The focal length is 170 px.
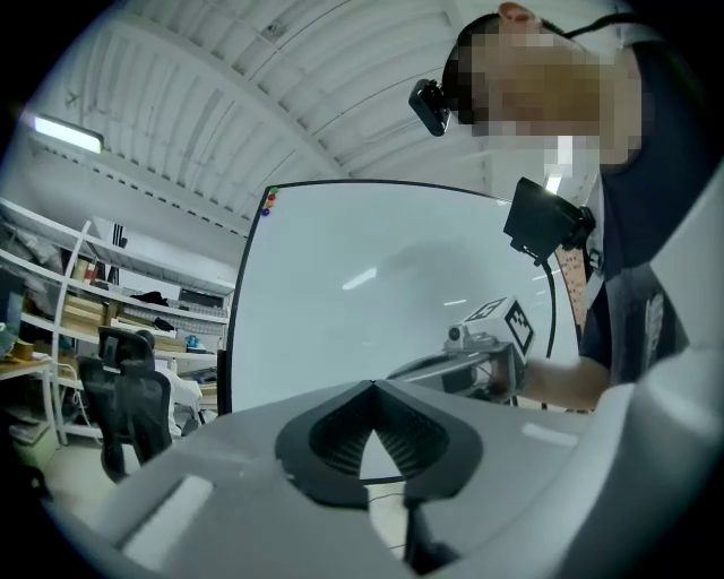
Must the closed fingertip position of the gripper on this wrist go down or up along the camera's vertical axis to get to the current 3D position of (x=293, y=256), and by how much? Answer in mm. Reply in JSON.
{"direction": "up", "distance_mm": 157}

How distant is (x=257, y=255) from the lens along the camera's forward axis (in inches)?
16.91

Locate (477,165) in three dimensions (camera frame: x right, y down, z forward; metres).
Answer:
(1.190, -1.387, 1.380)

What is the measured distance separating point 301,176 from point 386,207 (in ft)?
5.33

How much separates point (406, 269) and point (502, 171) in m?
1.93

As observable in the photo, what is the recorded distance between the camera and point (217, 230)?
2005 millimetres

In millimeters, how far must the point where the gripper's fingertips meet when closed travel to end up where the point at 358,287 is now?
309

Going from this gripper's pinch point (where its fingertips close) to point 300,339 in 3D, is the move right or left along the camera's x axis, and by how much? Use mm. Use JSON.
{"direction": "left", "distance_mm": 160}

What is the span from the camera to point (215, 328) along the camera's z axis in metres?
1.83

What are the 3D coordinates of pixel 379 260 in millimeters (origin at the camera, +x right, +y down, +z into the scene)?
(33, -87, 432)

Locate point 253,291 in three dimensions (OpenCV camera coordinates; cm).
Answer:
(-29.5, -0.9, 39.9)

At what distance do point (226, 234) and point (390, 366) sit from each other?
3.04 m

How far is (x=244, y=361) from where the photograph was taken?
348 millimetres

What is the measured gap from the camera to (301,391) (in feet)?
1.10

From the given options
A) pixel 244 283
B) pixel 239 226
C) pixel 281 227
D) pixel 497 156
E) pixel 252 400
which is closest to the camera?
pixel 252 400

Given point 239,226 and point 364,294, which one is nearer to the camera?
point 364,294

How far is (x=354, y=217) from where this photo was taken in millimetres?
471

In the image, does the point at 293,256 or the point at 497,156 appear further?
the point at 497,156

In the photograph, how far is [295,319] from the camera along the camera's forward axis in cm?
38.3

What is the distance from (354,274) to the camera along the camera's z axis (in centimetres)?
41.9

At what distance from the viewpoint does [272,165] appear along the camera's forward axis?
4.444 feet

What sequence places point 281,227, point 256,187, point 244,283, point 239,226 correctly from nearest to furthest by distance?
point 244,283 → point 281,227 → point 256,187 → point 239,226

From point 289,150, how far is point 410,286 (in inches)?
69.73

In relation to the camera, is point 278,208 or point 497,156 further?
point 497,156

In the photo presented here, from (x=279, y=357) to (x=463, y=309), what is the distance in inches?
18.11

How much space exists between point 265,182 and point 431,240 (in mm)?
2011

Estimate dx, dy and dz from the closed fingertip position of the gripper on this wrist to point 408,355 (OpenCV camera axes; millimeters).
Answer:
(86, 84, 256)
